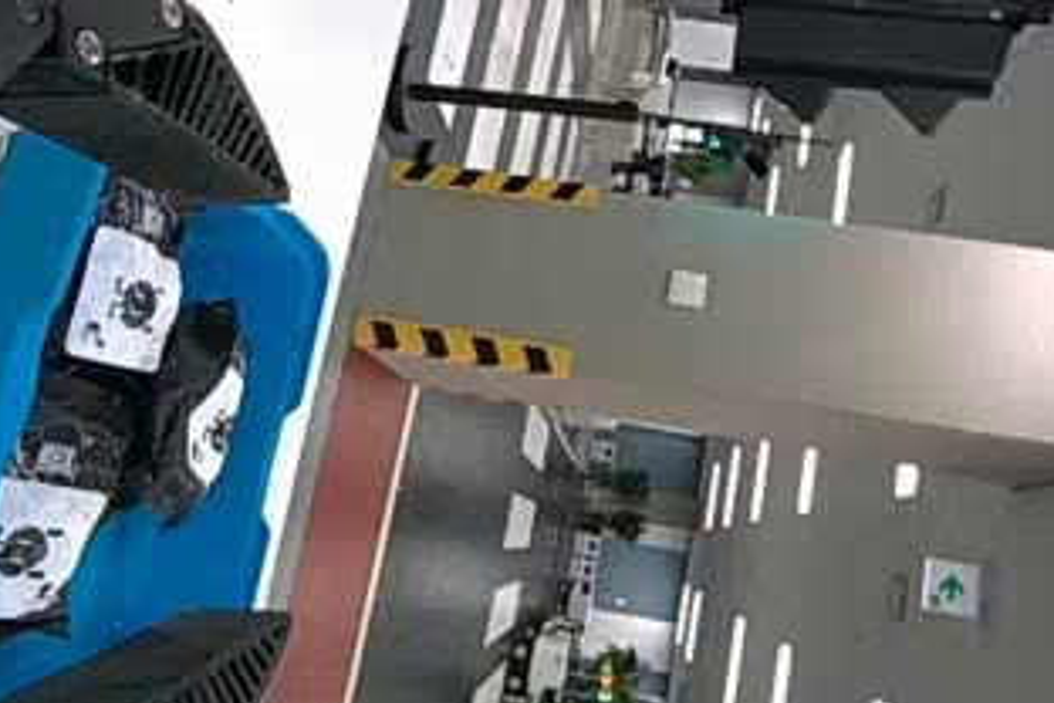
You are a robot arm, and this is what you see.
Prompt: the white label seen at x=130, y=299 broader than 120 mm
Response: nope

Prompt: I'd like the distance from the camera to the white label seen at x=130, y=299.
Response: around 0.373 m

